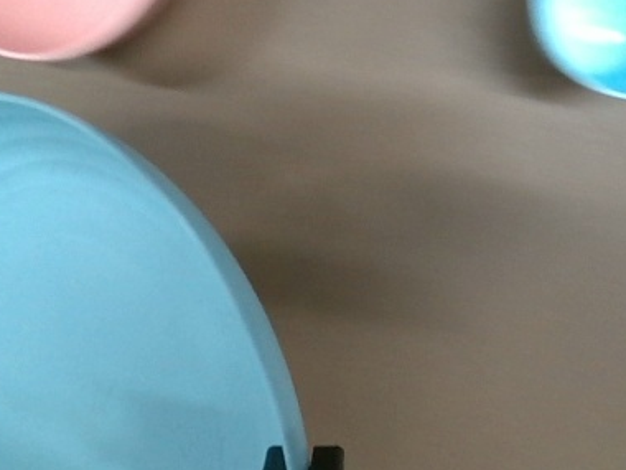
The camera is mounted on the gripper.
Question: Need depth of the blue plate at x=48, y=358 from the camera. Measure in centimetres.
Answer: Approx. 19.8 cm.

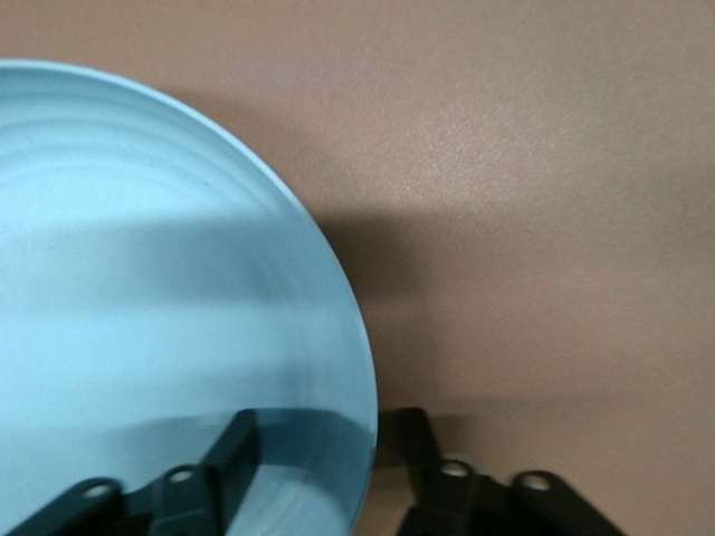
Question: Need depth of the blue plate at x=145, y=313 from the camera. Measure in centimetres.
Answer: Approx. 14.1 cm.

